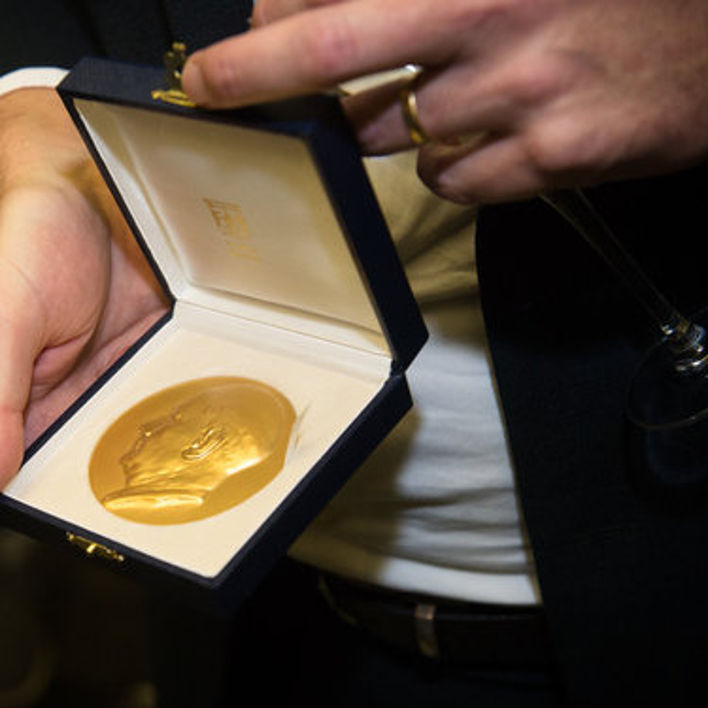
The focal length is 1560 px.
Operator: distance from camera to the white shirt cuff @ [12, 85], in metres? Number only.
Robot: 0.604
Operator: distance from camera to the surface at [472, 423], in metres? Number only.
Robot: 0.514
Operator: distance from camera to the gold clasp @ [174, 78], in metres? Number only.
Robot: 0.453
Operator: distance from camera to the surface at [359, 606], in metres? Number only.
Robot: 0.564
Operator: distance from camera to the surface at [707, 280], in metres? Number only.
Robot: 0.483
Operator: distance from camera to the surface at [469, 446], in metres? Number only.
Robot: 0.516
